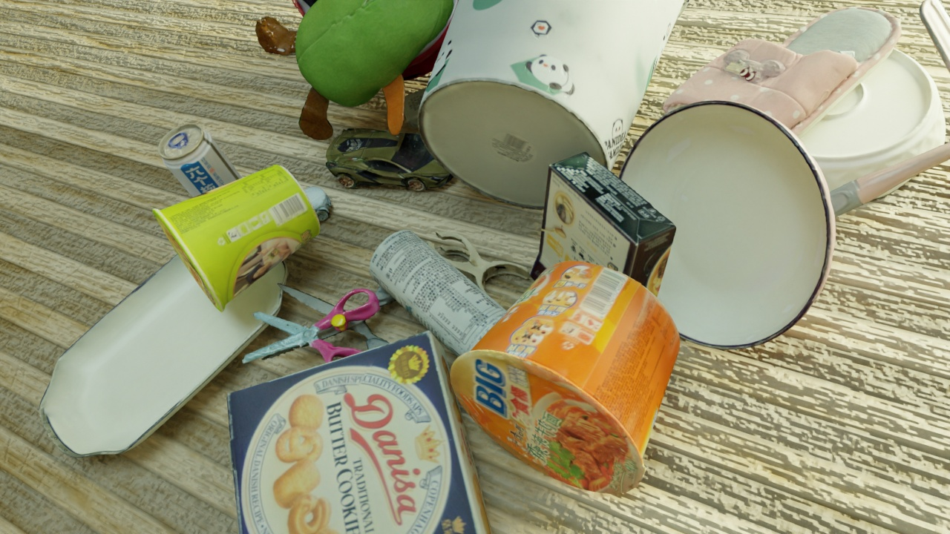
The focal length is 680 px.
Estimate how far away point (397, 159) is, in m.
0.74
